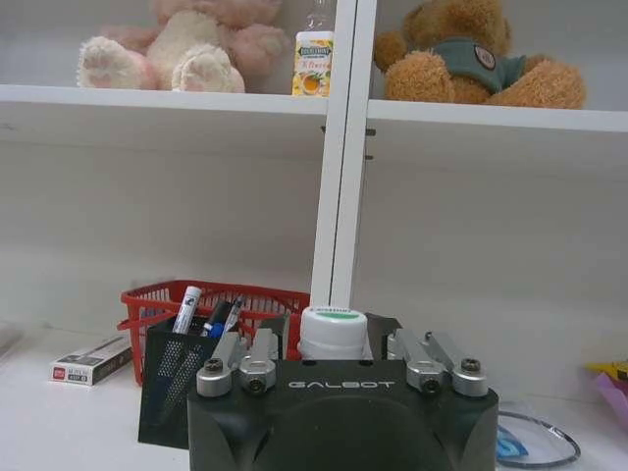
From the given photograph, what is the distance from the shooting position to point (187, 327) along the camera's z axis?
41.6 centimetres

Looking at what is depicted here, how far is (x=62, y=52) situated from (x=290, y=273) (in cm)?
56.5

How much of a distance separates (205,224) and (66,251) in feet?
0.869

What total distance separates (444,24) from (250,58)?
0.255m

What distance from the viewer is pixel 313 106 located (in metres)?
0.373

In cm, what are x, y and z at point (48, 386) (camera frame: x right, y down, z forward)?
(-31.9, 18.1, 46.3)

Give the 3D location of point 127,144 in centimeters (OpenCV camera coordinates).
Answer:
(-29.7, -15.1, 61.8)

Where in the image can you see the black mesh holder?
[172, 384]

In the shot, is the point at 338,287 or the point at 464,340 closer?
the point at 338,287

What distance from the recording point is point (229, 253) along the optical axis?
633mm

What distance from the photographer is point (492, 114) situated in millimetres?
349

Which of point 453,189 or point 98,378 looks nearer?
point 98,378

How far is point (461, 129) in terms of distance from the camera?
371mm

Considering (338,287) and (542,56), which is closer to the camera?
(338,287)

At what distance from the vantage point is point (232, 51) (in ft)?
1.702

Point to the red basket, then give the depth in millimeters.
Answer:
(158, 303), 448 millimeters

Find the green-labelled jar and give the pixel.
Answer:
(333, 335)

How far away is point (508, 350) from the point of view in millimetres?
583

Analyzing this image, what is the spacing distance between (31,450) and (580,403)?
2.228ft

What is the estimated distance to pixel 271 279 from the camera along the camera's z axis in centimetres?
62.5
